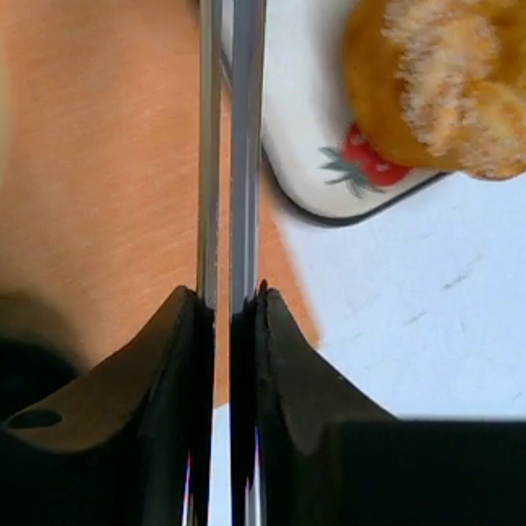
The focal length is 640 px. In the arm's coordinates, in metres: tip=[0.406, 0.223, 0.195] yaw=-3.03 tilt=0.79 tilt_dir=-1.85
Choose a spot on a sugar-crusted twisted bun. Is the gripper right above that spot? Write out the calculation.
Sugar-crusted twisted bun: pixel (482, 43)
Where the gripper would land: (114, 207)
Error right in the picture ≈ 0.169 m
Error up in the picture ≈ 0.080 m
Picture right, in the arm's axes = (cos(yaw), sin(yaw)) = (cos(-3.03), sin(-3.03)) = (-0.994, -0.111)
Picture up, in the arm's axes = (-sin(yaw), cos(yaw)) = (0.111, -0.994)
Move = error right × picture right + error up × picture up = 0.169 × (-0.994, -0.111) + 0.080 × (0.111, -0.994) = (-0.159, -0.098) m
Target = tip + move = (0.406, 0.223) + (-0.159, -0.098) = (0.247, 0.125) m
Distance to move = √((-0.159)² + (-0.098)²) = 0.187 m
Lined up (within 0.02 m)? 0.187 ≥ 0.02, so no
